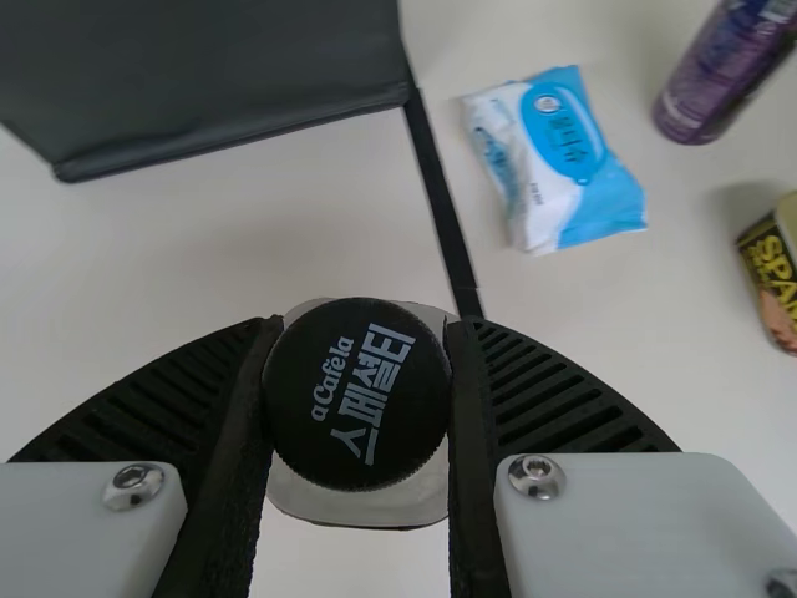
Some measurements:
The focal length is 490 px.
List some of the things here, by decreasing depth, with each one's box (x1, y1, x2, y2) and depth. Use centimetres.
blue white wipes pack: [462, 66, 646, 255]; 31.6 cm
purple spray can: [654, 0, 797, 145]; 28.8 cm

